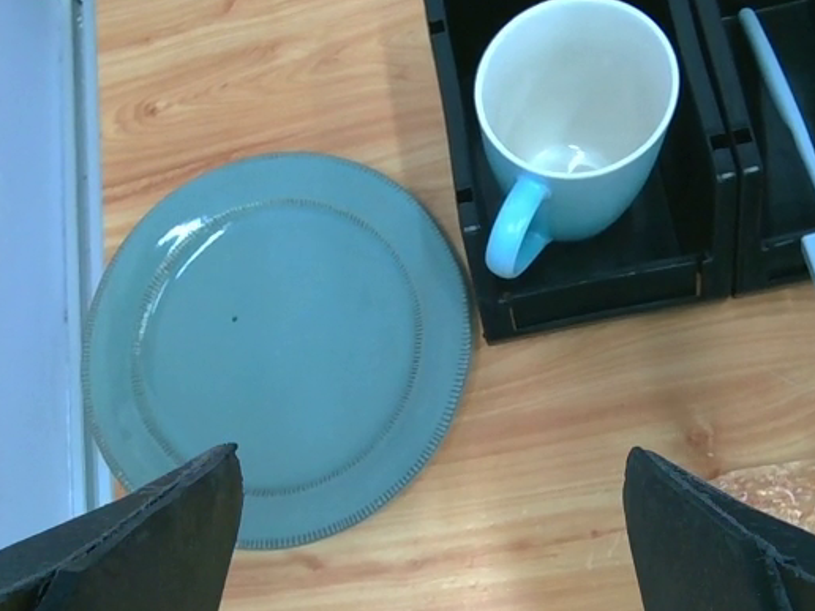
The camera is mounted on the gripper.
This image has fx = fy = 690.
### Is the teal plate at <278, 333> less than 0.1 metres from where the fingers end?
no

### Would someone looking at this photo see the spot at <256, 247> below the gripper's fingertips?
no

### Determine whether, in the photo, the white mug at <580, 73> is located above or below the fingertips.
above

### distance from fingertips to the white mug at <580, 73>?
roughly 9.5 inches

